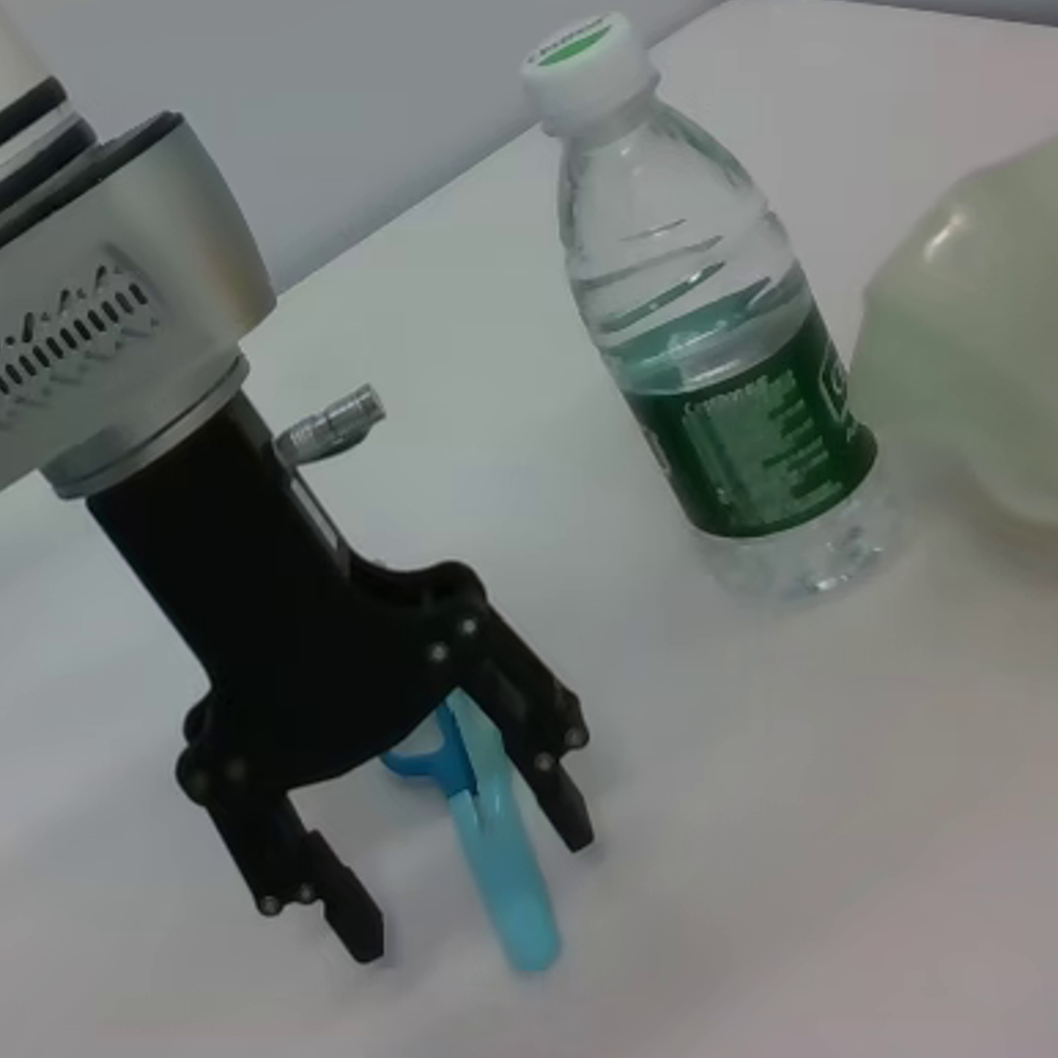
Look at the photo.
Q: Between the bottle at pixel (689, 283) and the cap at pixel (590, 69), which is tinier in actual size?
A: The cap
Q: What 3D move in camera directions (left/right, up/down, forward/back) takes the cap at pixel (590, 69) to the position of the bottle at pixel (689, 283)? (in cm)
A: 3.0 cm to the right, 5.3 cm down, 1.9 cm forward
